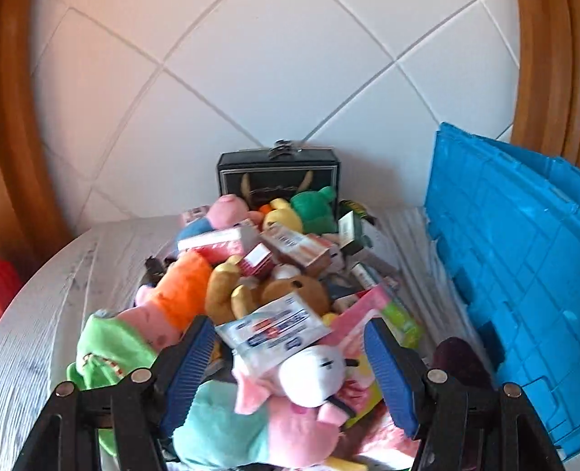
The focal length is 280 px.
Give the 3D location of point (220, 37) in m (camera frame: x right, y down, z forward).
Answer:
(-0.164, -0.474, 0.530)

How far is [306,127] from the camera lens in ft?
2.210

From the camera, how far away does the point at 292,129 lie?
0.673 m

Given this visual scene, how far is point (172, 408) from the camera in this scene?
0.063 meters

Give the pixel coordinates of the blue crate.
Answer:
(560, 287)

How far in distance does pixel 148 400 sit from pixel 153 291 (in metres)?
0.345

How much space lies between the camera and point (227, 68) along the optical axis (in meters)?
0.574

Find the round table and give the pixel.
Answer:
(38,305)

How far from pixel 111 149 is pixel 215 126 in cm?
30.5

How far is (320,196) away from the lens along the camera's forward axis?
1.975 ft

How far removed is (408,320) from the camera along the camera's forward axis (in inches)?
13.58

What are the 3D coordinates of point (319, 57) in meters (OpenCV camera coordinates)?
(0.071, -0.433, 0.579)

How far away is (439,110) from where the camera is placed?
66.0 cm

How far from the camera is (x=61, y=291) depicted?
0.476m

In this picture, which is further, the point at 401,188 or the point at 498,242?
the point at 401,188

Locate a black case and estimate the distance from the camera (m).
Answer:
[279, 173], 0.600 m

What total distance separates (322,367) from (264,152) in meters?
0.542

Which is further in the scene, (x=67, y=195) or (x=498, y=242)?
(x=67, y=195)

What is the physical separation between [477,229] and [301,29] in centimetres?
57.5

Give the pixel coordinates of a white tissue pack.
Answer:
(274,330)

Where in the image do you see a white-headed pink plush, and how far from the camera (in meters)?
[315, 377], 0.219 meters
